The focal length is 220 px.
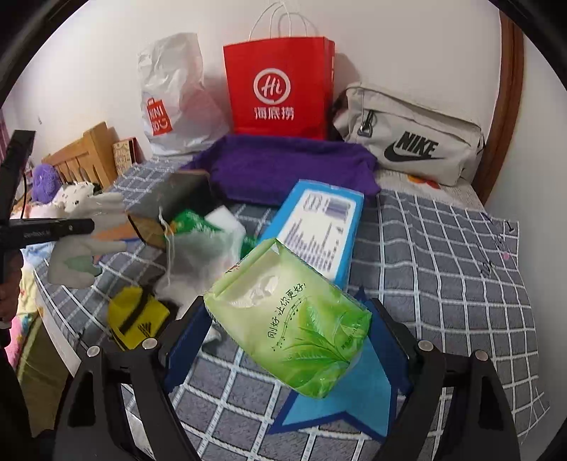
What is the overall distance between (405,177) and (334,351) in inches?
17.50

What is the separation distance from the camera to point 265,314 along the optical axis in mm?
98

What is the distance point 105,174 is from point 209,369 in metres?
1.042

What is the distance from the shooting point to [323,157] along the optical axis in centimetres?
43.9

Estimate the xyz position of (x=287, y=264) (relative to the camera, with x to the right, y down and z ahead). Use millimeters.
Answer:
(0, 12, 110)

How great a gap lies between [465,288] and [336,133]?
43.3 centimetres

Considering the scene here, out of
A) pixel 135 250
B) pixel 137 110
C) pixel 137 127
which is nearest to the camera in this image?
pixel 135 250

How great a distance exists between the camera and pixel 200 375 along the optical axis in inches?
6.70

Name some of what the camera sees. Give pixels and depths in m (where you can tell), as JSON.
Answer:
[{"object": "green tissue pack", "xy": [294, 319], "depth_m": 0.096}, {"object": "wooden headboard", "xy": [85, 153]}, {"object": "purple towel", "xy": [291, 167], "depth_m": 0.417}]

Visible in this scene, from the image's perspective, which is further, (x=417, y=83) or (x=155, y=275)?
(x=417, y=83)

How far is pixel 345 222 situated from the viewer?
0.741 feet

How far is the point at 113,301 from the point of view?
0.186m

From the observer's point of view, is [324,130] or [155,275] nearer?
[155,275]

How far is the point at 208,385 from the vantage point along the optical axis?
16.4cm

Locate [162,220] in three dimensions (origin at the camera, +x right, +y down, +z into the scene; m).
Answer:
(-0.154, -0.026, 0.235)

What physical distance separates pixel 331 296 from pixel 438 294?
7.82 inches

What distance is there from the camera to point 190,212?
10.16 inches

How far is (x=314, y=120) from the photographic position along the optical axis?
421 mm
